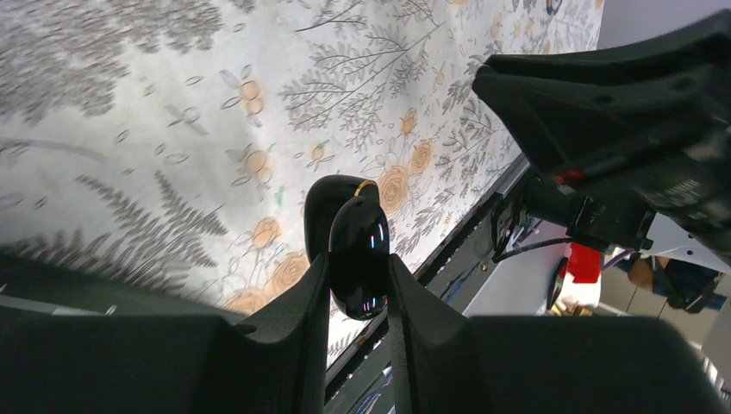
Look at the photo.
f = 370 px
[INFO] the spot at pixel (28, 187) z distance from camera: 13.4 centimetres.
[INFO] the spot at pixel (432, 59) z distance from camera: 28.2 centimetres.
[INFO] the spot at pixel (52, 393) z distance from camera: 3.0 centimetres.
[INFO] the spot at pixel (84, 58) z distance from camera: 13.3 centimetres.
